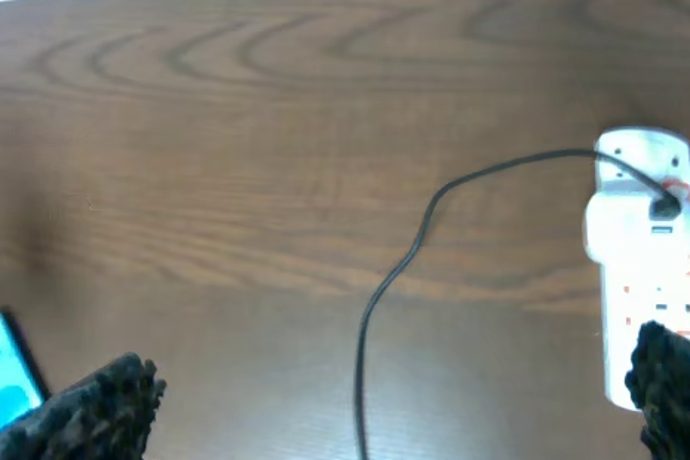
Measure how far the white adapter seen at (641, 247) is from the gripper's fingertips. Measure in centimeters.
roughly 29.5 centimeters
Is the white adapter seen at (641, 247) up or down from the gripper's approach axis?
down
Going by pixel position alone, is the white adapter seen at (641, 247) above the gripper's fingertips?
yes
